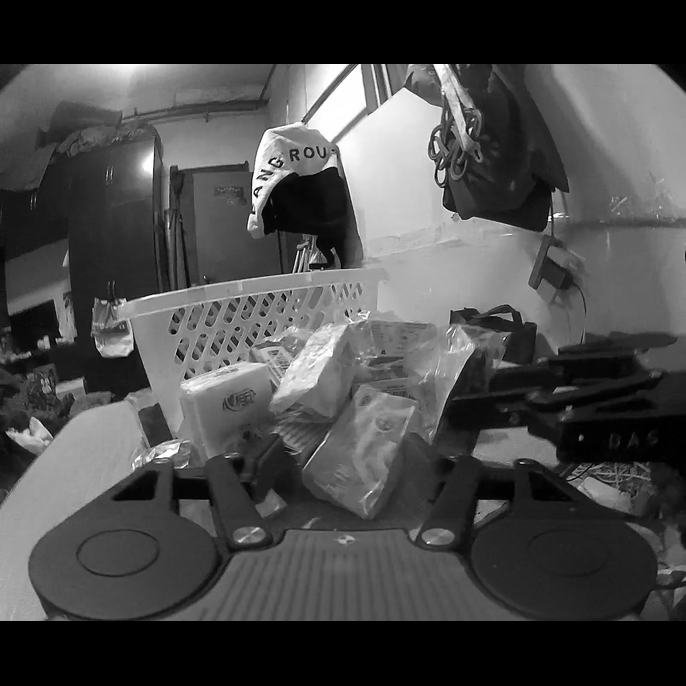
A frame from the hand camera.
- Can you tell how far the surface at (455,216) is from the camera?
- 33.6 inches
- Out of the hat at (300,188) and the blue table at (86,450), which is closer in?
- The blue table
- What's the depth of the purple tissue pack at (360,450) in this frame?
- 5.6 inches
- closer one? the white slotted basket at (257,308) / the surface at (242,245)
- The white slotted basket at (257,308)
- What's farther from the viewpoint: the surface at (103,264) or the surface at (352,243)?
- The surface at (103,264)
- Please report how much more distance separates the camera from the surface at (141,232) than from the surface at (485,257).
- 44.4 inches
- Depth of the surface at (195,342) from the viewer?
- 9.9 inches
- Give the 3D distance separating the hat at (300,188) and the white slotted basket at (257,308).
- 52.2 inches
